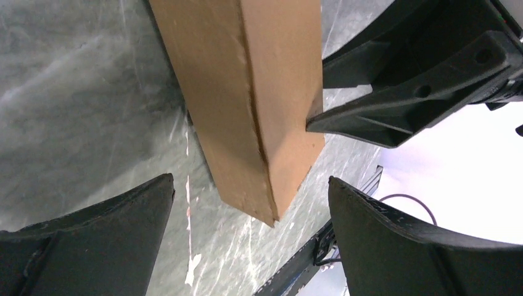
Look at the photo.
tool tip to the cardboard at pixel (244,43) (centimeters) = 7
